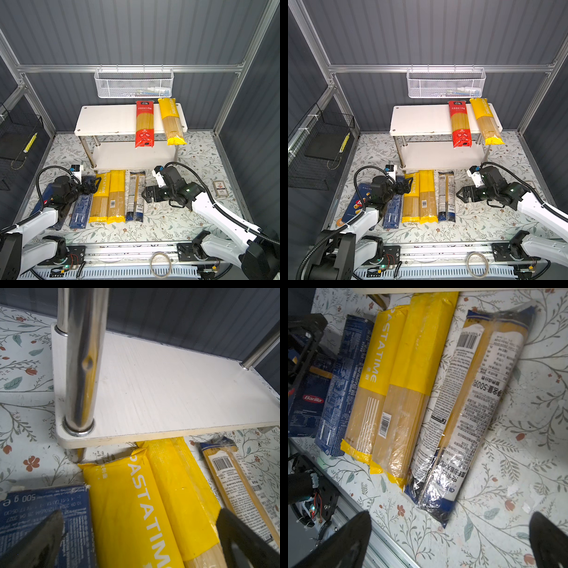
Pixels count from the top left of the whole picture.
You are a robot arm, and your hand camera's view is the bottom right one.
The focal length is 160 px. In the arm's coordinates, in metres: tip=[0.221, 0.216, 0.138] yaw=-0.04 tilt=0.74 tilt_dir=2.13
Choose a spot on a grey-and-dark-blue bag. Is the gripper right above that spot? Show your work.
Grey-and-dark-blue bag: pixel (472, 407)
Where the gripper would land: (497, 484)
Error right in the picture ≈ -0.024 m
Error up in the picture ≈ 0.090 m
Picture right, in the arm's axes = (cos(yaw), sin(yaw)) = (cos(-0.04), sin(-0.04)) = (0.999, -0.040)
Picture up, in the arm's axes = (-sin(yaw), cos(yaw)) = (0.040, 0.999)
Move = error right · picture right + error up · picture up = -0.024 · (0.999, -0.040) + 0.090 · (0.040, 0.999) = (-0.020, 0.091) m
New position = tip + move = (0.221, 0.216) + (-0.020, 0.091) = (0.201, 0.307) m
Distance to move = √((-0.020)² + 0.091²) = 0.093 m
Lined up (within 0.02 m)? 0.093 ≥ 0.02, so no
